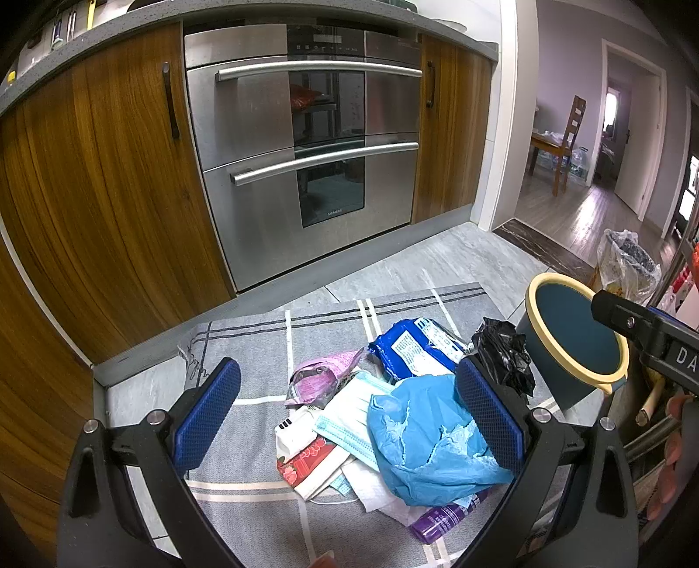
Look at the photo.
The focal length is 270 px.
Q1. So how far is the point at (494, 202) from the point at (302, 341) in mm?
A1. 1003 mm.

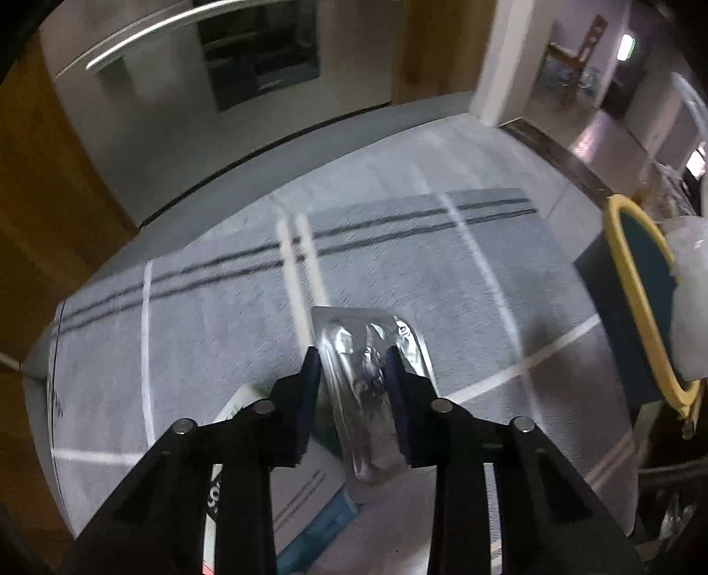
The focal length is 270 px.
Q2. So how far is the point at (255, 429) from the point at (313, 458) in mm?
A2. 52 mm.

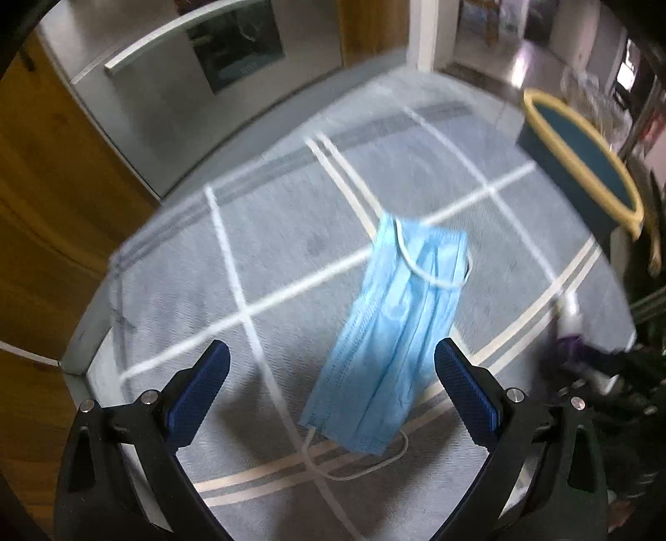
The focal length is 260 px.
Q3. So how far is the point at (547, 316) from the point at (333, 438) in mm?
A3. 193 mm.

